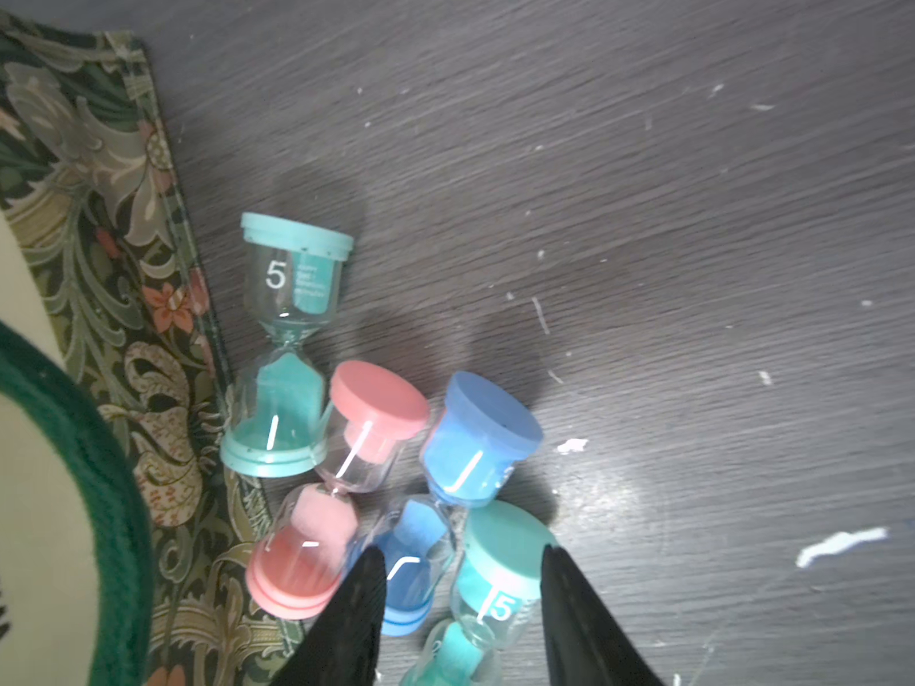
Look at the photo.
Query: If someone at the camera is told to take the leftmost of the two, which do they pick, the pink hourglass at pixel (332, 493) or the teal hourglass at pixel (496, 587)?
Result: The pink hourglass.
Query: If the arm must stay on the far side of the teal hourglass at pixel (496, 587) from the pink hourglass at pixel (332, 493), which side of the teal hourglass at pixel (496, 587) should it be on, right or left?
Result: Right.
